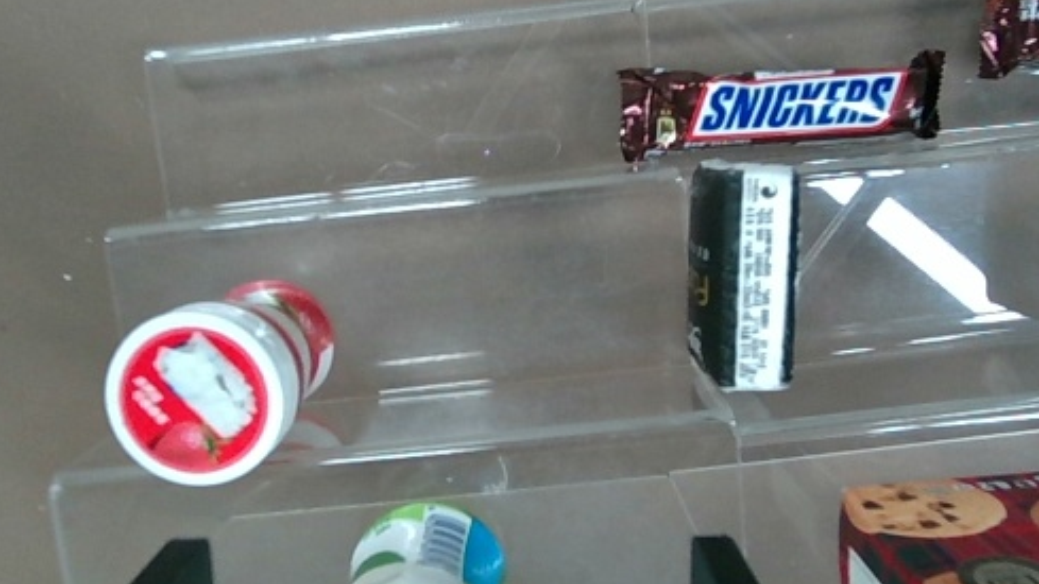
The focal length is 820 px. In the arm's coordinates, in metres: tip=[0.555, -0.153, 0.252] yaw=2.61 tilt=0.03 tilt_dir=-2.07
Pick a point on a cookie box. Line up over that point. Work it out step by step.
Cookie box: at (1033, 576)
Spot straight below the gripper: (491, 321)
Error right in the picture: about 0.143 m
Error up in the picture: about -0.034 m
Picture right, in the arm's axes = (cos(yaw), sin(yaw)) = (cos(2.61), sin(2.61)) = (-0.862, 0.507)
Picture up, in the arm's axes = (-sin(yaw), cos(yaw)) = (-0.507, -0.862)
Move = error right * picture right + error up * picture up = 0.143 * (-0.862, 0.507) + (-0.034) * (-0.507, -0.862) = (-0.106, 0.102) m
New position = tip + move = (0.555, -0.153) + (-0.106, 0.102) = (0.449, -0.051) m
Distance to move = sqrt((-0.106)^2 + 0.102^2) = 0.147 m
Lined up already (within 0.02 m)? 0.147 >= 0.02, so no
